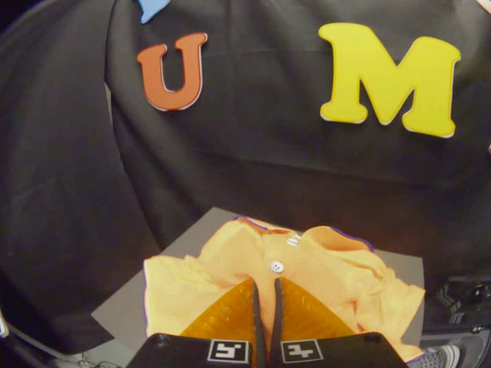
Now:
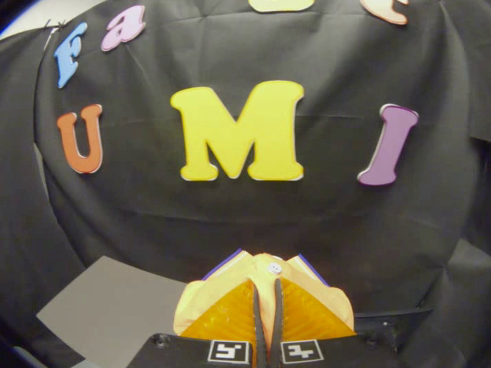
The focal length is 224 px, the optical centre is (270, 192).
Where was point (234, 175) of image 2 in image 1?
[386, 121]
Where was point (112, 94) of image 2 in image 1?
[223, 24]
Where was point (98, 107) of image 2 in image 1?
[203, 36]
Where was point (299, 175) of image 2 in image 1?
[451, 133]
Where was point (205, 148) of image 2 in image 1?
[357, 86]
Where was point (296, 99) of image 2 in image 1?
[454, 60]
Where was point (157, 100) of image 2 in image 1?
[294, 30]
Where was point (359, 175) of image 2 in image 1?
[490, 146]
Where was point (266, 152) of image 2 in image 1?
[424, 102]
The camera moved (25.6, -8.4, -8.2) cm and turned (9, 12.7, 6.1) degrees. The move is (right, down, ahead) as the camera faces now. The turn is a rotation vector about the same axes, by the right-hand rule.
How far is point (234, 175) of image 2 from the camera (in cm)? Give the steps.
In image 1: (386, 121)
Lens distortion: too large to triangulate
Estimated depth ≈ 63.0 cm
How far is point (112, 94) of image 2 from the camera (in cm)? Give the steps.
In image 1: (223, 24)
Lens distortion: too large to triangulate
Estimated depth ≈ 53.3 cm
